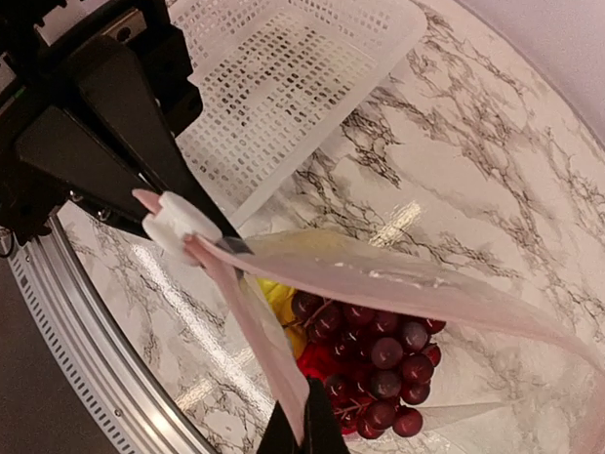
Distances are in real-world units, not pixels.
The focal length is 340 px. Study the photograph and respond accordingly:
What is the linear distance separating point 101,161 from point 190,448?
0.41 m

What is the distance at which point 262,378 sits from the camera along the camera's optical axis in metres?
0.36

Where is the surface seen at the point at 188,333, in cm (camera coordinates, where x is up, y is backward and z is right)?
(-12.8, -37.6, -13.6)

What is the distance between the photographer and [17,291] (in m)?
0.40

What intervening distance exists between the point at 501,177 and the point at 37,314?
69.1 cm

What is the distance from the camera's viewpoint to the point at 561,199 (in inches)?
14.58

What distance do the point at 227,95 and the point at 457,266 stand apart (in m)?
0.36

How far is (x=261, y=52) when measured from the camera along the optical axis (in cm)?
43.0

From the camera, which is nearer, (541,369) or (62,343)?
(541,369)

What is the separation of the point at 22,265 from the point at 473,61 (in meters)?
0.76

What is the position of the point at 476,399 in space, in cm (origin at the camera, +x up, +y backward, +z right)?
(-21.2, -34.0, 21.6)

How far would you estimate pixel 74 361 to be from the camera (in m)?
0.38

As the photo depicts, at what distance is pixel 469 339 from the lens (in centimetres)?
35.3

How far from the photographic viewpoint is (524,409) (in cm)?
33.0

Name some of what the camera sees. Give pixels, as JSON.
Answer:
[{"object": "zipper", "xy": [260, 331]}]

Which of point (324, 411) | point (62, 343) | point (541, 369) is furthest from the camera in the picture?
point (62, 343)

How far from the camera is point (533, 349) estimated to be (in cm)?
34.3
